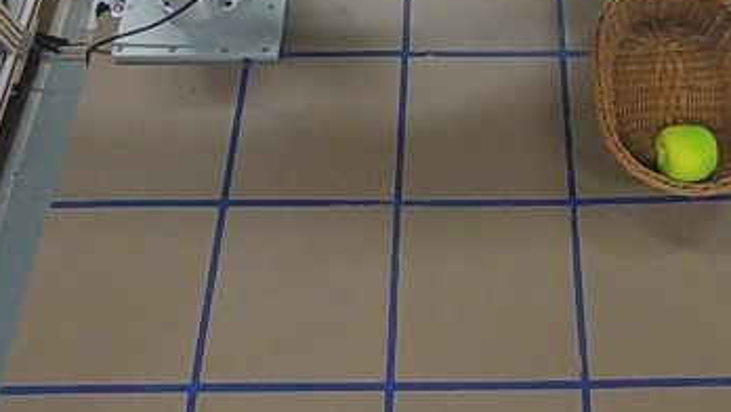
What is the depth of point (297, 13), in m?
1.220
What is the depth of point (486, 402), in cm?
93.6
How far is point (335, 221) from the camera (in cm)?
105.2
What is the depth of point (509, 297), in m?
1.000
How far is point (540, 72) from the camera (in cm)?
116.3
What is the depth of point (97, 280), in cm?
101.2
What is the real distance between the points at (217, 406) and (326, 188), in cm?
30.3
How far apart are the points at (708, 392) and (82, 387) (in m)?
0.762
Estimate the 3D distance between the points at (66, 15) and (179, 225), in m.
1.447
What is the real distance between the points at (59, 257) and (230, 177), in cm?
23.6
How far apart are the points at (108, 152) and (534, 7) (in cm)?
66.3
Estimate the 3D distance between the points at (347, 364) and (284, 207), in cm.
23.2
